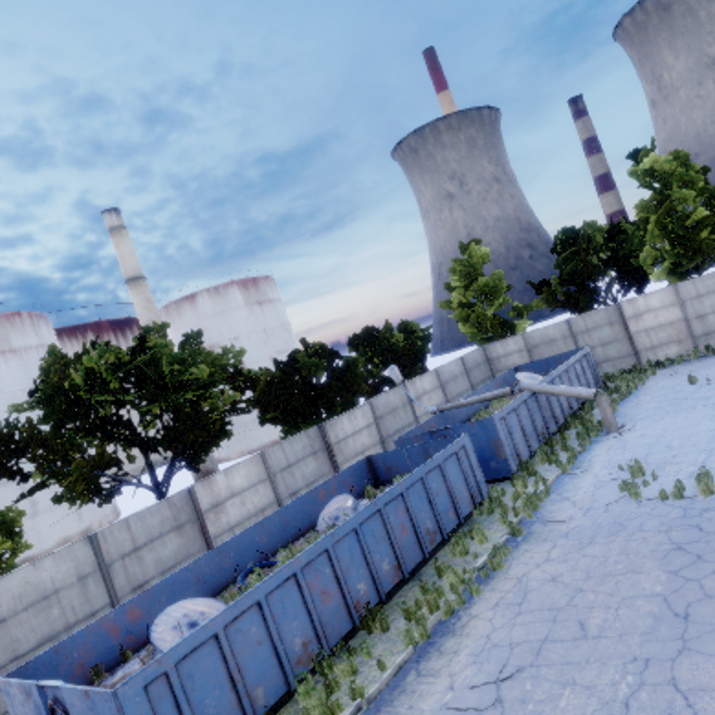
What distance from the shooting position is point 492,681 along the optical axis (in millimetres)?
9588

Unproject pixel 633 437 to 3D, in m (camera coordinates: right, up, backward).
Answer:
(9.46, -2.72, -19.05)

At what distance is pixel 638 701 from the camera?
785 cm

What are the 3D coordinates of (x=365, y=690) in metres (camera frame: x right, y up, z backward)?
(0.23, -6.06, -10.97)

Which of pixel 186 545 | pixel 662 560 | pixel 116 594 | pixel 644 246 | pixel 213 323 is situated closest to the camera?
pixel 662 560

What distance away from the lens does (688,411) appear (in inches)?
765

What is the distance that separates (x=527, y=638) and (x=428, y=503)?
586 cm

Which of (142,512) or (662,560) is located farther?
(142,512)

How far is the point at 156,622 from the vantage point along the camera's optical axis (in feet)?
41.8

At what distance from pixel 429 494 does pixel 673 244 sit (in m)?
20.0

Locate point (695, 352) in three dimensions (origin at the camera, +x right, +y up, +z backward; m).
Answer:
(16.53, 0.21, -26.75)

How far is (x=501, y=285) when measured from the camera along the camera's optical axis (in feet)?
118

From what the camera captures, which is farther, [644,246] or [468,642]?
[644,246]

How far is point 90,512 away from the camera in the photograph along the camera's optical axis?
1834 inches

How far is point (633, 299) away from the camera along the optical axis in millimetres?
29036

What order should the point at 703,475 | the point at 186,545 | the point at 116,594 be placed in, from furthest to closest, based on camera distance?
the point at 186,545, the point at 116,594, the point at 703,475

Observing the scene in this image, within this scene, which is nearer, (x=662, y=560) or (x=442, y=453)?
(x=662, y=560)

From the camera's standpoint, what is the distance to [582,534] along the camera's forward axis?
13514 mm

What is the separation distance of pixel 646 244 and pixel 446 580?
2767 centimetres

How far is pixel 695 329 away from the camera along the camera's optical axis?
27.5 metres

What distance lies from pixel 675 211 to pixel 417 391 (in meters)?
16.6

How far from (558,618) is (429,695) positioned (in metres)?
2.67

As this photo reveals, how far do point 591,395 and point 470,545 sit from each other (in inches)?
322
